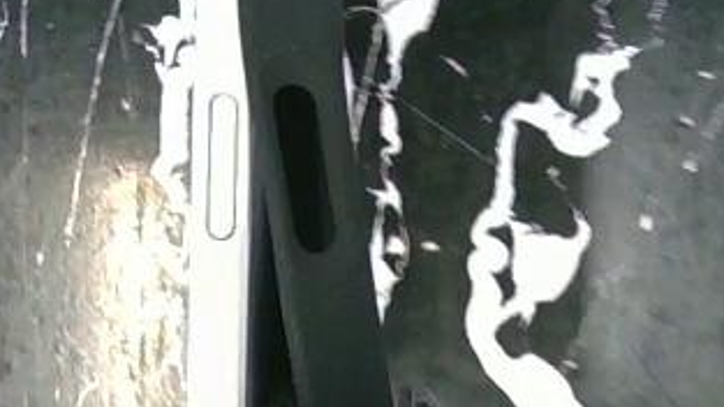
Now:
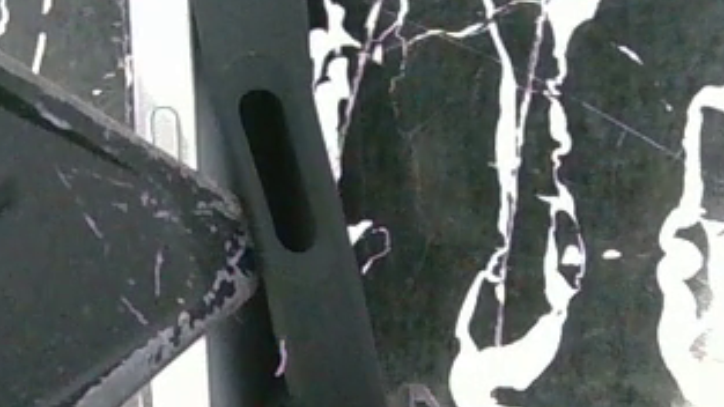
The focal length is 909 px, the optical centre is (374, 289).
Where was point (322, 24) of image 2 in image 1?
[174, 11]
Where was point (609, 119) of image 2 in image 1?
[434, 124]
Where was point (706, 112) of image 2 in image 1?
[519, 125]
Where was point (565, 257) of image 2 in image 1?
[389, 247]
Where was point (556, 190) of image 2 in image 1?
[383, 185]
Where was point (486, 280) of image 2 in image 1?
hidden
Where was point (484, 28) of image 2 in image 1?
hidden
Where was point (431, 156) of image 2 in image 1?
hidden
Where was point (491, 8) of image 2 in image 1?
hidden
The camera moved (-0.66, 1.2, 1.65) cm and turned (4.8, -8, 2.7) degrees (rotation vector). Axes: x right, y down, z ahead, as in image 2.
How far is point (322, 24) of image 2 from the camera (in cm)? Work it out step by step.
In image 1: (174, 11)
Lens distortion: small
Corrected for the turn = (174, 11) rotated by (-4.8, 8, -2.7) degrees = (296, 104)
Shift in y = 104 - 24 = 80 px
Pixels from centre = 104 - 289 = -185 px
Depth = (focal length · move down - pixels from centre · move ahead) / shift = (909 · 1.2 - (-185) · 1.65) / 80 = (1090.8 - (-305.25)) / 80 = 1396.05 / 80 = 17.5 cm
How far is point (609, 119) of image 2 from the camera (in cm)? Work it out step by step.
In image 1: (434, 124)
Lens distortion: small
Corrected for the turn = (434, 124) rotated by (-4.8, 8, -2.7) degrees = (556, 194)
Shift in y = 194 - 119 = 75 px
Pixels from centre = 194 - 289 = -95 px
Depth = (focal length · move down - pixels from centre · move ahead) / shift = (909 · 1.2 - (-95) · 1.65) / 75 = (1090.8 - (-156.75)) / 75 = 1247.55 / 75 = 16.6 cm
